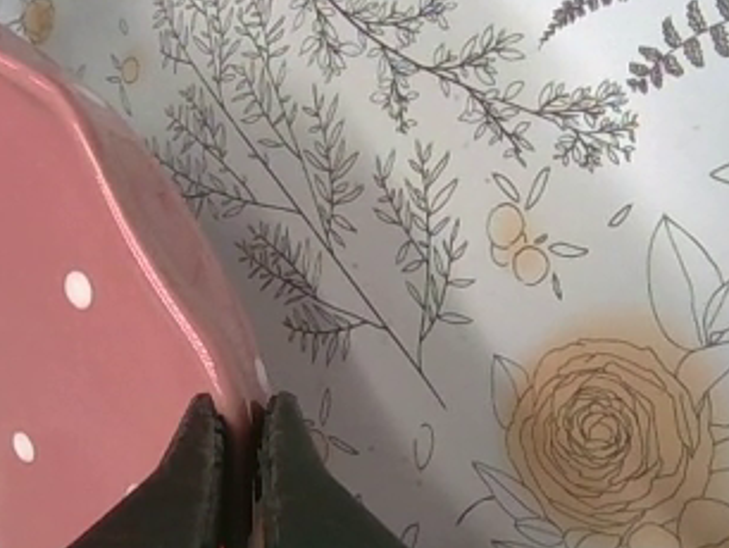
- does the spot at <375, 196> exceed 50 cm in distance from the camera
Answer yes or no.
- No
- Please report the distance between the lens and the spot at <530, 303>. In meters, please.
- About 0.204 m.
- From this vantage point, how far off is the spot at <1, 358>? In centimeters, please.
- I'd say 18.1 cm.
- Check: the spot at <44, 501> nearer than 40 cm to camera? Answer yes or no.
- Yes
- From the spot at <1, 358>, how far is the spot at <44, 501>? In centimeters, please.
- Roughly 3.1 cm in a straight line.
